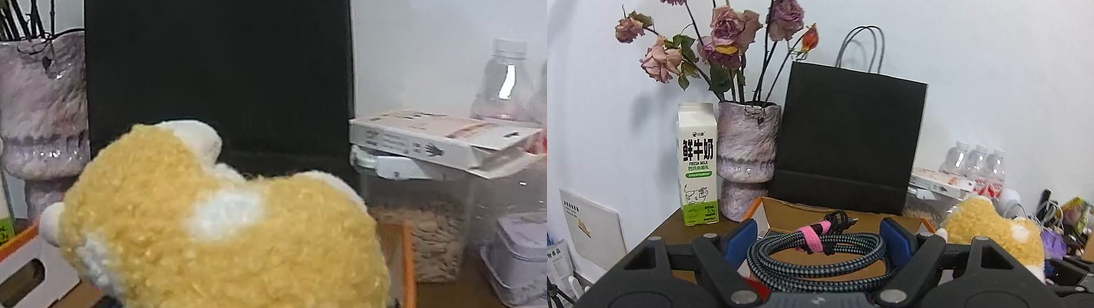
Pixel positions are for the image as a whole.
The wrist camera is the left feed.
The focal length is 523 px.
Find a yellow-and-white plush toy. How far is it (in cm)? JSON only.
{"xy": [228, 234], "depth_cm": 11.0}
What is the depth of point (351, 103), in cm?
42.1
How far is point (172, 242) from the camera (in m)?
0.112
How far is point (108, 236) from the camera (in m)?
0.120
